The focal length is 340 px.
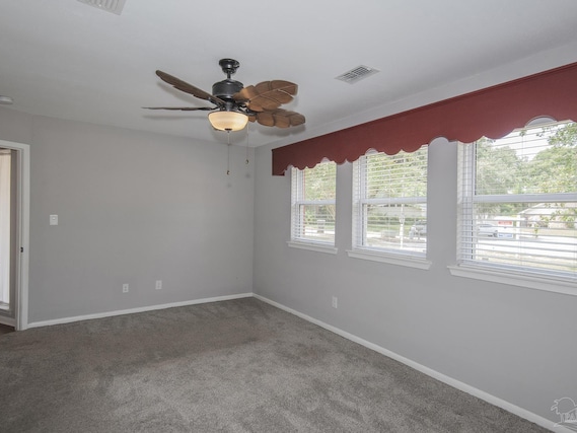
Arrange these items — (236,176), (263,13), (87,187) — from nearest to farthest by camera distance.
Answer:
(263,13), (87,187), (236,176)

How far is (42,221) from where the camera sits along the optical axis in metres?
3.92

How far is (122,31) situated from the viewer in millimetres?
2060

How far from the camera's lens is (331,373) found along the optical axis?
115 inches

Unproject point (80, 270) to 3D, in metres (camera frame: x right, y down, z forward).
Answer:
(-2.53, 0.65, 4.16)

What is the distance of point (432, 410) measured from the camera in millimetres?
2417

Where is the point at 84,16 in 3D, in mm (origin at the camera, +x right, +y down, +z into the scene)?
(-1141, -1118, 1911)

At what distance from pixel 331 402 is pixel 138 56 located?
9.22ft

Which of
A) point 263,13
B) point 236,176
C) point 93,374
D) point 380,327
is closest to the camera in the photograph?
point 263,13

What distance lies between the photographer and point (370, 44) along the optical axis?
2.18 meters

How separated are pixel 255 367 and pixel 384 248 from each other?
66.4 inches

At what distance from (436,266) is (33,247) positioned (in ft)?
14.0

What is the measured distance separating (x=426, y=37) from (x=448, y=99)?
834 mm

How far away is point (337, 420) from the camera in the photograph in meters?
2.29

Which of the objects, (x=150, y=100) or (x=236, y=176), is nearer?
(x=150, y=100)

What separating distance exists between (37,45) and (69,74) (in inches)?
19.1

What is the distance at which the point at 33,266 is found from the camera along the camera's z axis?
3874 mm

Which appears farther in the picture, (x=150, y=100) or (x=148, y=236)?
(x=148, y=236)

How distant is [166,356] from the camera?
321 cm

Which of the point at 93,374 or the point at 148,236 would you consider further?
the point at 148,236

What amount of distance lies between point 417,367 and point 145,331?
2.86 metres

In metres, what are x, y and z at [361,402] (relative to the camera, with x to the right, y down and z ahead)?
(0.53, 1.35, 2.51)

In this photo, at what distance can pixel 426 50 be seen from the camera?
2252mm
